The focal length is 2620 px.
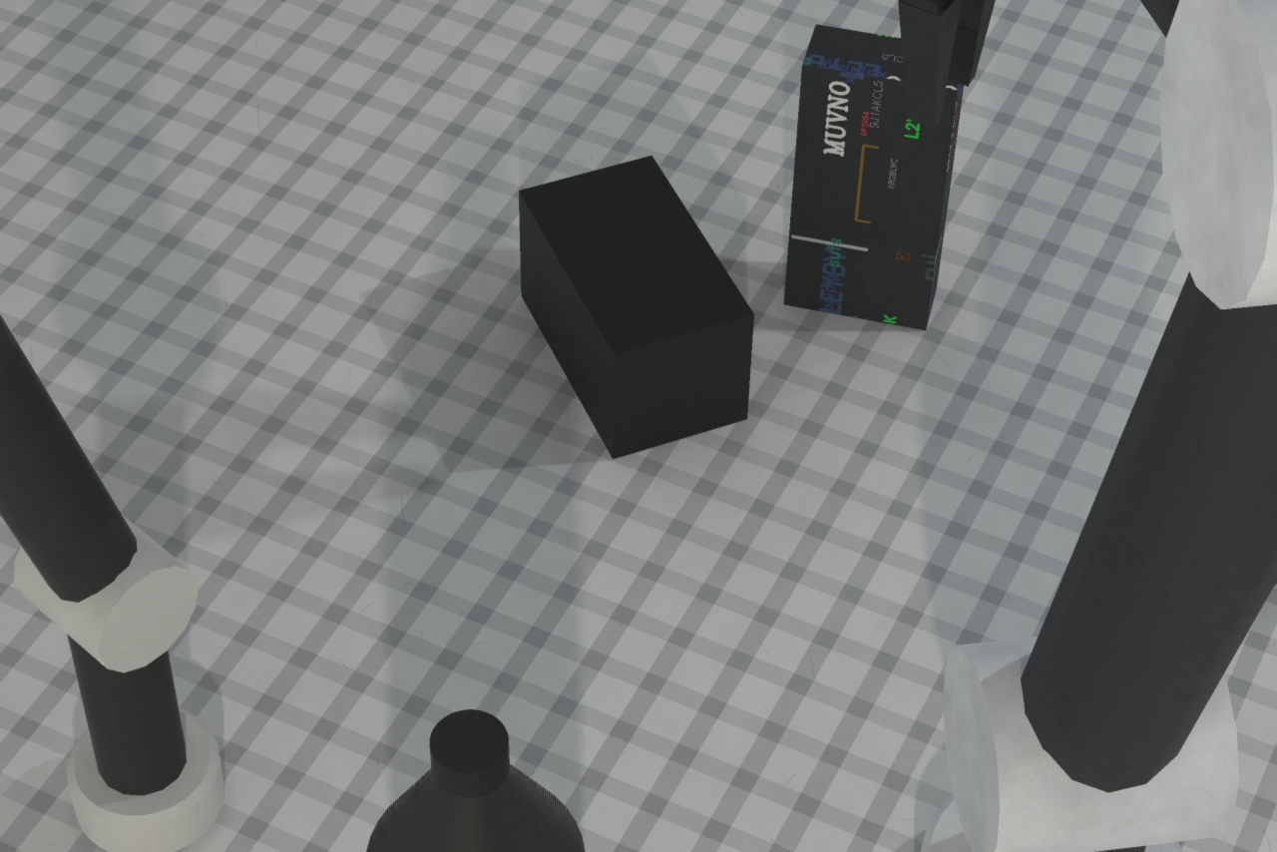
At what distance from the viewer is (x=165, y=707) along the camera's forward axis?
127.2 centimetres

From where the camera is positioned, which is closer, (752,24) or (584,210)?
(584,210)

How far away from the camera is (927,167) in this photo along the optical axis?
1499 mm

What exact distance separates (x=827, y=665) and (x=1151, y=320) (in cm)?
34.3

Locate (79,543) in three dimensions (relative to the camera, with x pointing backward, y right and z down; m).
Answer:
(-1.155, -0.246, 0.052)

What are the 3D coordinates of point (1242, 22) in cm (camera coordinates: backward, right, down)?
(-76.2, 17.6, -11.7)

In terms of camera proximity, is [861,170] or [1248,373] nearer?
[1248,373]

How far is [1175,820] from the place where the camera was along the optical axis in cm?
117.5

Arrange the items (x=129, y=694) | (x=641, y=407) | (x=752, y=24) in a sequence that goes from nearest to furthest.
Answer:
(x=129, y=694)
(x=641, y=407)
(x=752, y=24)

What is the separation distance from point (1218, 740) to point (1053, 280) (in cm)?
51.5

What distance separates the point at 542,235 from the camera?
1523 mm

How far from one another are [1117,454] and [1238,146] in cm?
23.1

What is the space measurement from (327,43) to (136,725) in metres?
0.650

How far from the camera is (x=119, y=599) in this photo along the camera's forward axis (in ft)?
3.877

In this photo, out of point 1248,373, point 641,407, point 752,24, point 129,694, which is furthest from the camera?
point 752,24

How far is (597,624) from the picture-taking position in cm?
143.1

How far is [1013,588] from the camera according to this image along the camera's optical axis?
1453 mm

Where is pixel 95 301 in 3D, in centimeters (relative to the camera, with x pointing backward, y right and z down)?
(-159.9, -33.1, -7.6)

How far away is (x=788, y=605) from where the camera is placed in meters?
1.442

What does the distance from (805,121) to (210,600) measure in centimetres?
43.1

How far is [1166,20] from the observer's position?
0.882m

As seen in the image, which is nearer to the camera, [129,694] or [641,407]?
[129,694]

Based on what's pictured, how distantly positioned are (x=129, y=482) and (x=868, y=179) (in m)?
0.459
